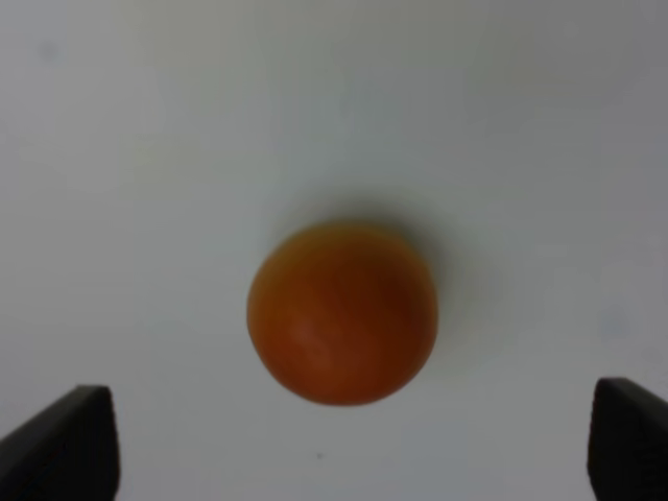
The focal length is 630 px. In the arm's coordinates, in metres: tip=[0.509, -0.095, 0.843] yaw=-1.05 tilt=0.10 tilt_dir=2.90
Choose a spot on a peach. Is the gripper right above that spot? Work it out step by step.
Peach: pixel (341, 312)
Going straight down, the gripper lands at: (366, 185)
Error right in the image: about -0.006 m
Error up in the image: about -0.018 m
Image right, in the arm's axes = (cos(yaw), sin(yaw)) = (cos(-1.05), sin(-1.05)) = (0.498, -0.867)
Image up, in the arm's axes = (-sin(yaw), cos(yaw)) = (0.867, 0.498)
Move = error right * image right + error up * image up = -0.006 * (0.498, -0.867) + (-0.018) * (0.867, 0.498) = (-0.019, -0.004) m
New position = tip + move = (0.509, -0.095) + (-0.019, -0.004) = (0.490, -0.099) m
Length of the move = sqrt((-0.019)^2 + (-0.004)^2) = 0.019 m
Lined up (within 0.02 m)? 0.019 < 0.02, so yes
